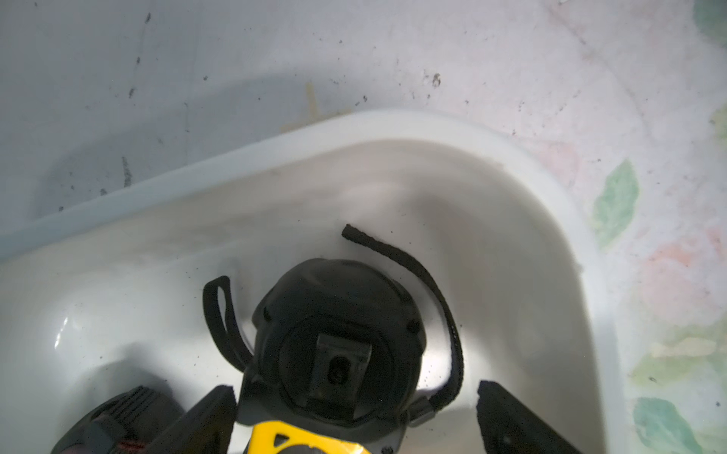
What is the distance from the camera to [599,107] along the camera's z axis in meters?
0.107

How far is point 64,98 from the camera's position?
4.57 inches

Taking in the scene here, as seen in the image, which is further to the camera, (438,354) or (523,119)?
(438,354)

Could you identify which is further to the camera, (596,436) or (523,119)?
(523,119)

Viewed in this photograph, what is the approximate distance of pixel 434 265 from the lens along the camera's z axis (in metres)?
0.122

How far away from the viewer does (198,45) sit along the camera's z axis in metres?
0.109

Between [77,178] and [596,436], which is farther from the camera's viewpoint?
[77,178]

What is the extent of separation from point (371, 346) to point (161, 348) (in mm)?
122

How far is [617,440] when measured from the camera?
6.4 cm

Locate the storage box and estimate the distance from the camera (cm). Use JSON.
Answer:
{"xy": [551, 220], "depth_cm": 5.5}

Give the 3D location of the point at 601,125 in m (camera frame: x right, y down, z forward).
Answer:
(0.105, -0.047, 0.108)

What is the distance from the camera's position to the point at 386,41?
106mm

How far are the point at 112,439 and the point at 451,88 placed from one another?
20.3 cm

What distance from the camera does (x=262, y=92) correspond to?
112 millimetres

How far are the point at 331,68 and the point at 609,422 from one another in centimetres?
14.2

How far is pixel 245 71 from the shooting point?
110 mm

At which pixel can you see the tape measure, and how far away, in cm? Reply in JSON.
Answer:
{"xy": [335, 346], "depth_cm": 8.3}

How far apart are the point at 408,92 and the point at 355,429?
0.127 meters

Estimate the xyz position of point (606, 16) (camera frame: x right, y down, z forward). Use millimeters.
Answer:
(99, -84, 101)
